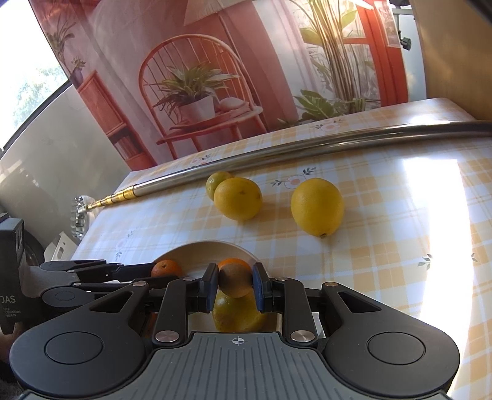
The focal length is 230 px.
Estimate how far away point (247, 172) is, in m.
0.374
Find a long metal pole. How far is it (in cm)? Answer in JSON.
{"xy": [166, 181], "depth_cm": 44.0}
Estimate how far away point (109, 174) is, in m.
1.226
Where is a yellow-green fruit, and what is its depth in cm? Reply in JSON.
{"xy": [316, 202], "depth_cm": 20.3}
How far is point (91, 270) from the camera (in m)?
0.209
